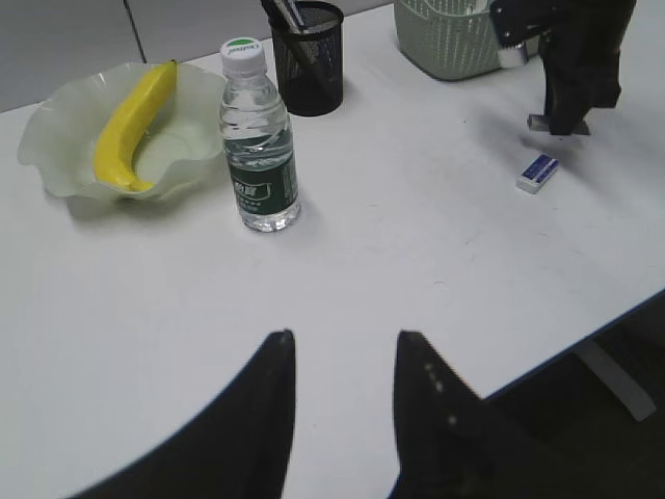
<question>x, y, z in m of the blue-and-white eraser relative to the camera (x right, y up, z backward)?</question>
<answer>(0.198, 0.052, -0.505)</answer>
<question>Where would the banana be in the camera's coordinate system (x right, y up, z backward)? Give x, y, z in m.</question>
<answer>(-0.217, 0.097, -0.527)</answer>
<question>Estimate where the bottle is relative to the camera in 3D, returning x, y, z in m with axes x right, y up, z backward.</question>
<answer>(-0.060, 0.083, -0.398)</answer>
